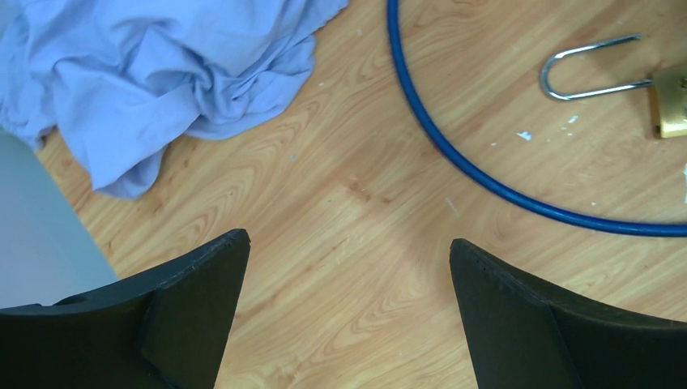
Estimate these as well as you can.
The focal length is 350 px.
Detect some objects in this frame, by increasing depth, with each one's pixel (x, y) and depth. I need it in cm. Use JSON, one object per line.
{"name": "blue cloth", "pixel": [119, 80], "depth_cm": 31.9}
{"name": "blue cable", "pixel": [405, 79], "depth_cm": 34.0}

